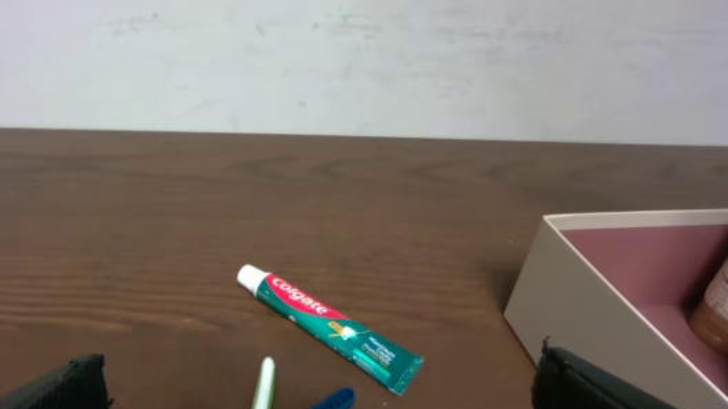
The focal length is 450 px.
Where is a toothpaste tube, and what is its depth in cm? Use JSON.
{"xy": [368, 350], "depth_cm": 28.9}
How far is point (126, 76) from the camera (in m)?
0.554
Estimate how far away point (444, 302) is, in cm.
34.7
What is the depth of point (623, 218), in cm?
29.9
